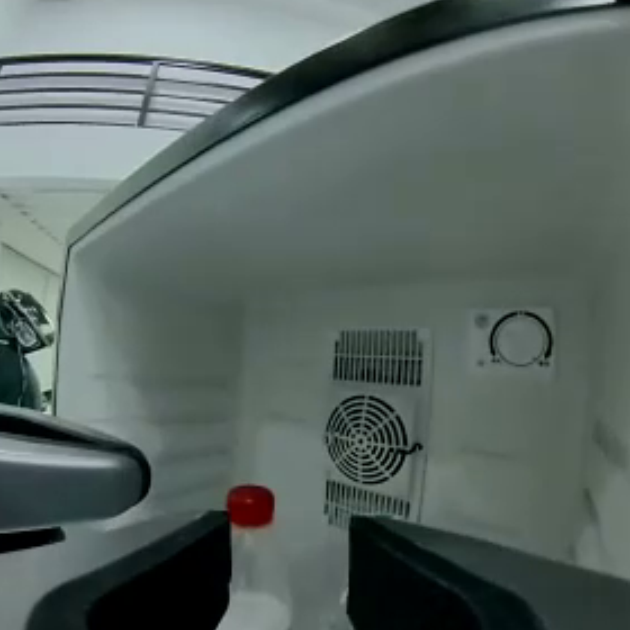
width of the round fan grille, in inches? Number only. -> 3.0
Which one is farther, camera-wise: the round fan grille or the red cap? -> round fan grille
